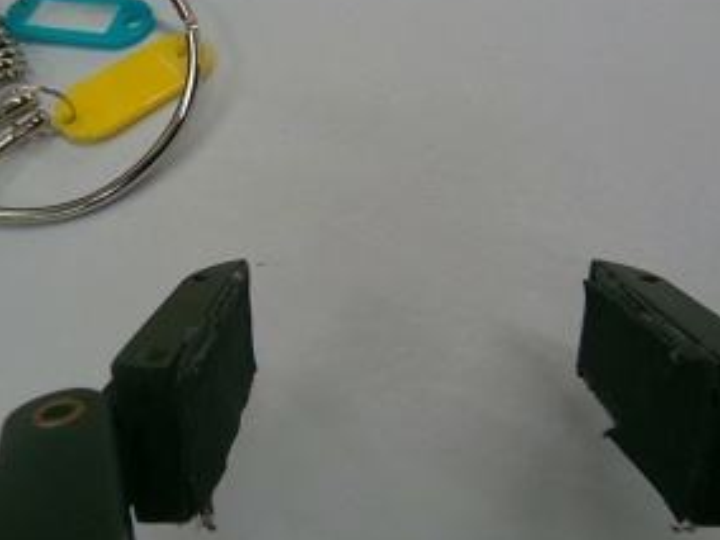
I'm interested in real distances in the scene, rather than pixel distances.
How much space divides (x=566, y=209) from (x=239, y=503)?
0.10 m

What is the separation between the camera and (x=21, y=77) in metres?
0.17

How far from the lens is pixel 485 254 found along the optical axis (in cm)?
12.9

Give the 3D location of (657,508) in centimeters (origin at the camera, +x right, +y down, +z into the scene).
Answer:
(5.6, 4.5, 10.3)

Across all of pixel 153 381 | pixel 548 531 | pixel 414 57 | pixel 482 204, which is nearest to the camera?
pixel 153 381

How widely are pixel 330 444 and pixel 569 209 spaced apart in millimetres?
79

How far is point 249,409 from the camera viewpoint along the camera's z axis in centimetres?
11.6

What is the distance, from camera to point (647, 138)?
0.466 ft

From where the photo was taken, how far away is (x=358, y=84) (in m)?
0.16

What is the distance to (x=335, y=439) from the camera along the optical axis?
0.11 metres

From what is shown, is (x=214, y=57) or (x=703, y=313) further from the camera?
(x=214, y=57)

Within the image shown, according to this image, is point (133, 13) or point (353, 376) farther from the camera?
point (133, 13)

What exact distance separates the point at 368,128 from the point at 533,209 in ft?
0.16

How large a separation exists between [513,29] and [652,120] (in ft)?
0.16

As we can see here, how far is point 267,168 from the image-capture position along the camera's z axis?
145 millimetres

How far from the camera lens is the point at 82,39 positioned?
16.9cm

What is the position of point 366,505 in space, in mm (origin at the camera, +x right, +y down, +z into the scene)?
(1, 45, 106)

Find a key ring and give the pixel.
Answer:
[36, 90]
